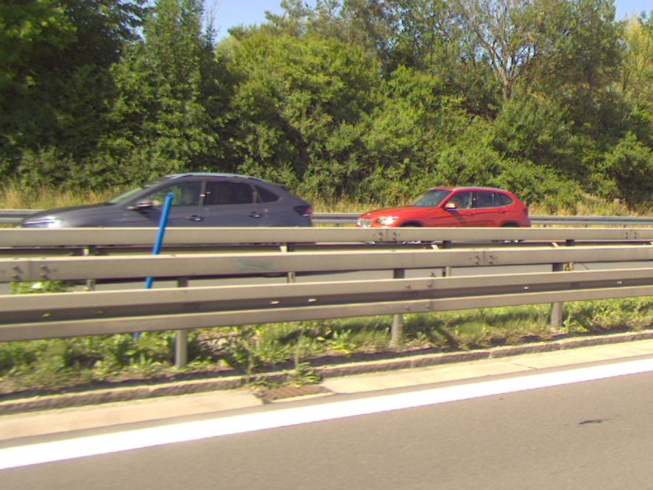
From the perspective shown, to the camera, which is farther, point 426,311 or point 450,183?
point 450,183

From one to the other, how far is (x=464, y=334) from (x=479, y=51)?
28.2 metres

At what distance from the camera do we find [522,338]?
6.98 meters

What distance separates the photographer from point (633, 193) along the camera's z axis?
33.2m

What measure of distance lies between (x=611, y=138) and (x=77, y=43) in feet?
78.5

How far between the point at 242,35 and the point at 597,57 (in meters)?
16.6

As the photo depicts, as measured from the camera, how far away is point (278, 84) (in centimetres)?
2641

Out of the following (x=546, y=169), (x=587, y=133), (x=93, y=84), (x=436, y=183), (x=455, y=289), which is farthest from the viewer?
(x=587, y=133)

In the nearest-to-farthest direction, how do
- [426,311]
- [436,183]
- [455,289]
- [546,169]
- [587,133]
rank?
[455,289] → [426,311] → [436,183] → [546,169] → [587,133]

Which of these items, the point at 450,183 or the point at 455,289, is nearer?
the point at 455,289

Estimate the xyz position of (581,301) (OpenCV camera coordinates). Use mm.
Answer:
(2988, 650, 7839)

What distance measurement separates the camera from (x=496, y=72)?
31.9 m

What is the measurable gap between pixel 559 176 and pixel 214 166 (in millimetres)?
15557

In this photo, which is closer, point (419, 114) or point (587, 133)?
point (419, 114)

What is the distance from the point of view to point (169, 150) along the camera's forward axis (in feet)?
78.9

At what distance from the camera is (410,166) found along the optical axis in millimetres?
27814

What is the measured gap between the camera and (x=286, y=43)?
27.2 m

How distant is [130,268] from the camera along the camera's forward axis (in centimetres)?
564

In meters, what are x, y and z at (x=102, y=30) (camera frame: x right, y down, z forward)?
(-8.09, -7.59, 26.50)

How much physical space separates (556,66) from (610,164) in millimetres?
5529

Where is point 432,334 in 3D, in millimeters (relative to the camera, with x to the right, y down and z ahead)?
(1027, 824, 6625)

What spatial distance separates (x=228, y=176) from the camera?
24.5 meters

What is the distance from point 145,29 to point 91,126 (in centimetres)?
747
